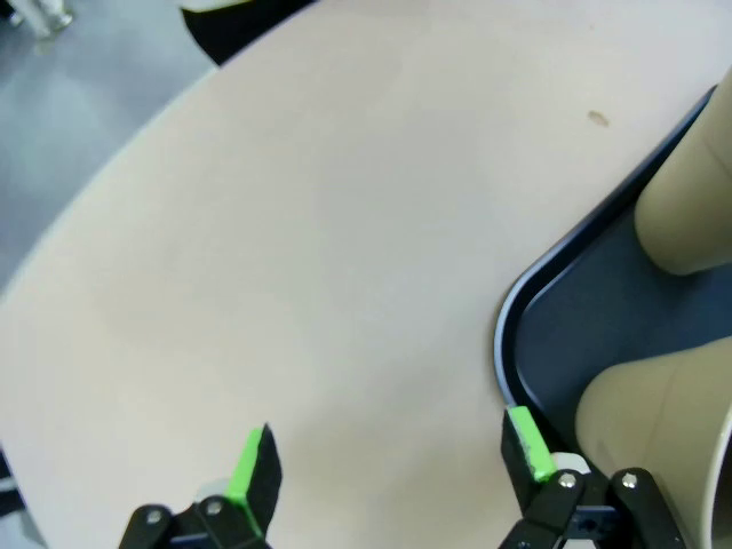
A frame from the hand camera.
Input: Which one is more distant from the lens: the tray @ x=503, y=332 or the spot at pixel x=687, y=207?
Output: tray @ x=503, y=332
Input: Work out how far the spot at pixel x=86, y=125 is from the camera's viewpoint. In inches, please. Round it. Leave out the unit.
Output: 45
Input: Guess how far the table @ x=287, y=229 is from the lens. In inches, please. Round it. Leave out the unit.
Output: 10
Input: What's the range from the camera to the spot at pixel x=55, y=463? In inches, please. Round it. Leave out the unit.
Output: 11
